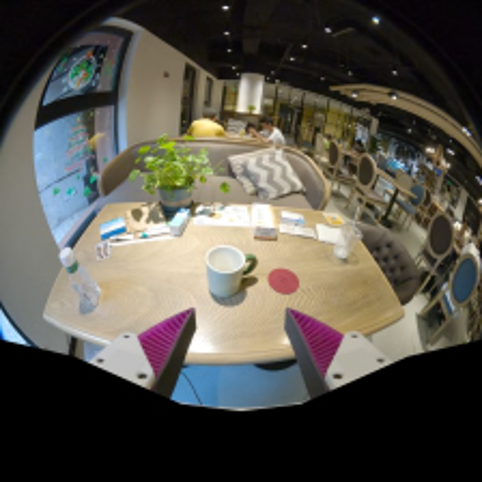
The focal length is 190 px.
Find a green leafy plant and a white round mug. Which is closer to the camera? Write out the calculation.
Green leafy plant: at (171, 166), depth ~ 56.6 cm
White round mug: at (224, 265), depth ~ 46.0 cm
Compare the depths: 46.0 < 56.6
Closer: white round mug
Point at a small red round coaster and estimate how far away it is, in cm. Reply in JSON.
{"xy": [285, 282], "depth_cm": 49.7}
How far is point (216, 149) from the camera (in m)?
1.495
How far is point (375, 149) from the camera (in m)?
4.432
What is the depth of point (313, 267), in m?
0.552
